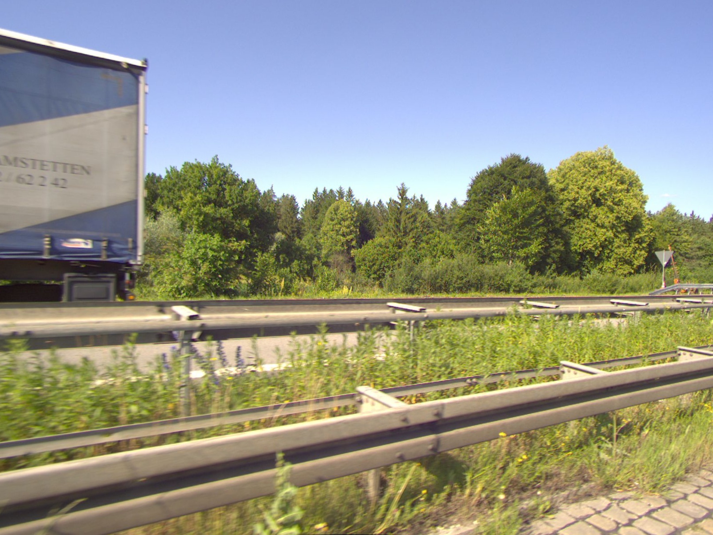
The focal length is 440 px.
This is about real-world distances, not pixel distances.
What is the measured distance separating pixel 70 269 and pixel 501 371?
6070 mm

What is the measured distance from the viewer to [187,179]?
702 centimetres

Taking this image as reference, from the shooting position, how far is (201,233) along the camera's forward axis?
712cm

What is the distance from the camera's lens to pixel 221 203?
24.0ft

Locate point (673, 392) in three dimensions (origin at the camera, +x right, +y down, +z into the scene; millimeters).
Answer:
(3059, 1159, 4267)

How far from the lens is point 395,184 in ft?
226

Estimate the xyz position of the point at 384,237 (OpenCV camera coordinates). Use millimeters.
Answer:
(4085, -4211, 65016)

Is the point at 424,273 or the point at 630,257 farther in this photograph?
the point at 630,257

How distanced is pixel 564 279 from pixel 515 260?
4.60 meters

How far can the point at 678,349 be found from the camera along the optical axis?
4.68m

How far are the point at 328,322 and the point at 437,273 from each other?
1974 cm

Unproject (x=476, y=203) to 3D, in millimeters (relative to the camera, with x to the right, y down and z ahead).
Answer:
(17546, -9057, 64419)

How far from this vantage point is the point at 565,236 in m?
70.2

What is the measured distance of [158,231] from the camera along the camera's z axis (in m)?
6.77

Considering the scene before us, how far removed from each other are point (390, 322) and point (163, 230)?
4679mm

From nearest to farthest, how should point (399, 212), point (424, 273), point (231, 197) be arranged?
1. point (231, 197)
2. point (424, 273)
3. point (399, 212)

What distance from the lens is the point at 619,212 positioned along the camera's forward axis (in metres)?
66.5

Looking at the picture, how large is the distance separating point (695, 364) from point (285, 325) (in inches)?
151

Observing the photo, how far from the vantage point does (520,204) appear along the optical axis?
27.9 m

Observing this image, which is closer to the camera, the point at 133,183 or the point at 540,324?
the point at 540,324

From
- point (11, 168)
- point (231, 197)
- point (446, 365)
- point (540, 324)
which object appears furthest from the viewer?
point (231, 197)

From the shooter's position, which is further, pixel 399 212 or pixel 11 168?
pixel 399 212

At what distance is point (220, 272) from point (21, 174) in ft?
9.84
